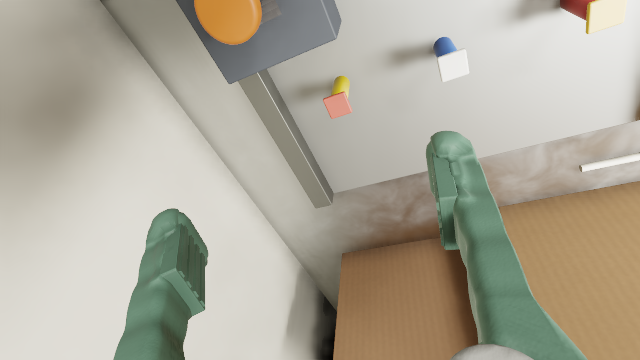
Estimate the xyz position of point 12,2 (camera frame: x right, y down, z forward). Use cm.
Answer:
(-27.8, -16.1, 28.3)

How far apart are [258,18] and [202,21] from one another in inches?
1.67

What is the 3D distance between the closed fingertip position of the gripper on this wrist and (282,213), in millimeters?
441

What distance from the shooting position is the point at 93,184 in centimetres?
31.0

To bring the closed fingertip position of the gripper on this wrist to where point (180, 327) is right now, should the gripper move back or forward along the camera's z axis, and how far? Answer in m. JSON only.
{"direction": "back", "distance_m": 0.038}

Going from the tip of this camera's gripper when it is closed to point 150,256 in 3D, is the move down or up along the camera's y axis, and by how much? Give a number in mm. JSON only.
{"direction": "down", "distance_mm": 20}

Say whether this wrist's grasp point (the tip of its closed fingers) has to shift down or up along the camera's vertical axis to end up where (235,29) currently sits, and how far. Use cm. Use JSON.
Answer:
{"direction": "up", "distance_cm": 12.1}

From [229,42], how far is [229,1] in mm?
29

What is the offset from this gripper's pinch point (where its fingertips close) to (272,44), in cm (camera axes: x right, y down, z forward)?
(-3.9, -13.2, 15.1)

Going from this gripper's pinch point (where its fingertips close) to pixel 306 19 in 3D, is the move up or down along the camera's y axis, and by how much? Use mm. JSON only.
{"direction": "up", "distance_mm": 146}

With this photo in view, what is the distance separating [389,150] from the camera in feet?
1.452

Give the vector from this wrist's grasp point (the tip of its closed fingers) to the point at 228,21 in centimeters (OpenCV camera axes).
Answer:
(-6.3, -12.5, 9.6)

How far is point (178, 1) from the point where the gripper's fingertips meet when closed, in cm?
24.4

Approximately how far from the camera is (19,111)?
0.268 meters

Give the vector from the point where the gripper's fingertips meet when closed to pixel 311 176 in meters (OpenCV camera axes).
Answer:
(-0.008, -0.013, 0.321)

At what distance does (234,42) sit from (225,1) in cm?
2.8

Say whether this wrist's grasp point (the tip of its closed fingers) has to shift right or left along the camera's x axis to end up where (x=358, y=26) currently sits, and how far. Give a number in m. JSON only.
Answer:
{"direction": "right", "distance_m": 0.047}

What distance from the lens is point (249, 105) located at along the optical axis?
1.420ft

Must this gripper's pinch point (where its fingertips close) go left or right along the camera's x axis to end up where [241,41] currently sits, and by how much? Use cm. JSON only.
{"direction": "left", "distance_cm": 5.6}

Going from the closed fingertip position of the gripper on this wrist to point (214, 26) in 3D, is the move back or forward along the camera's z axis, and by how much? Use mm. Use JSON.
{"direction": "forward", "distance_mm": 99}
